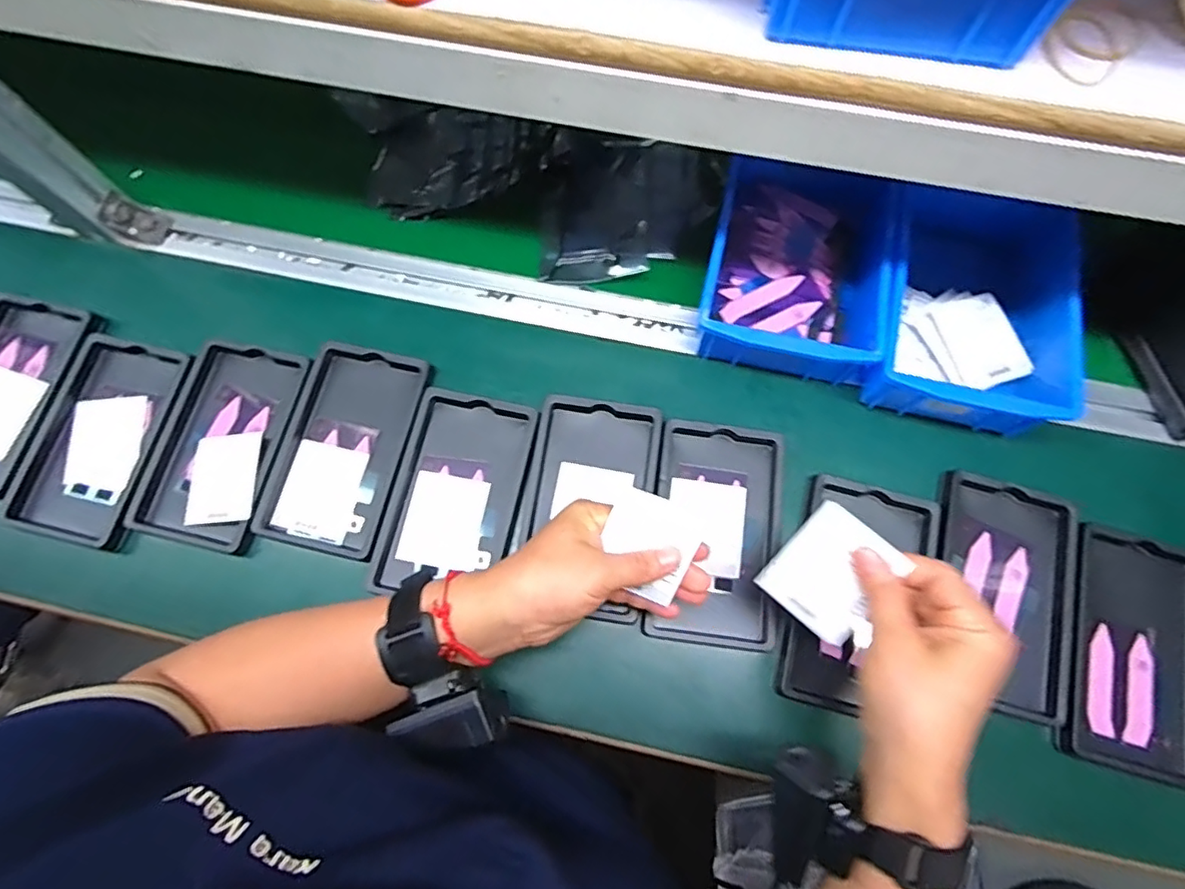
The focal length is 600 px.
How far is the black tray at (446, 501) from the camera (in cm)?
45.2
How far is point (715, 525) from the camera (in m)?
0.451
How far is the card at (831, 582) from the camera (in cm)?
36.0
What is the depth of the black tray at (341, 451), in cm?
46.8
